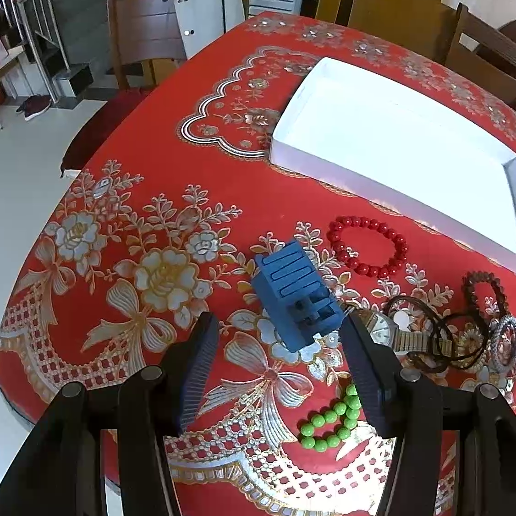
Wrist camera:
Can you estimate how wide the blue holder at (x=288, y=285) actually is? Measure in cm.
Answer:
approx. 3.9 cm
As seen in the photo, which lies farther from the camera: the blue holder at (x=288, y=285) or the white tray?
Answer:
the white tray
